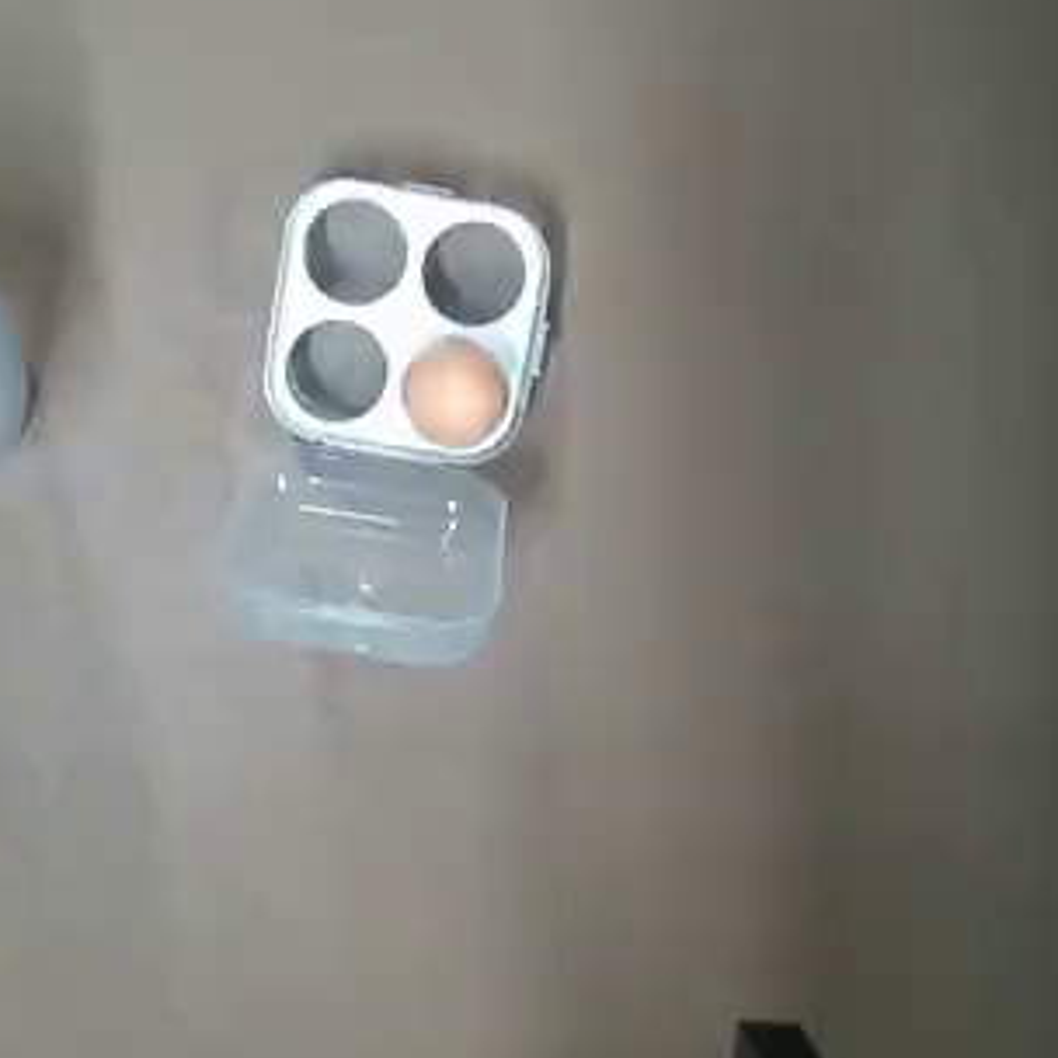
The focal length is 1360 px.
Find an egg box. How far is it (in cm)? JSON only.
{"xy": [415, 287], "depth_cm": 53.2}
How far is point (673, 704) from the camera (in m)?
0.607
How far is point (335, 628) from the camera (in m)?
0.467
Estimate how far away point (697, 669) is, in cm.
60.3
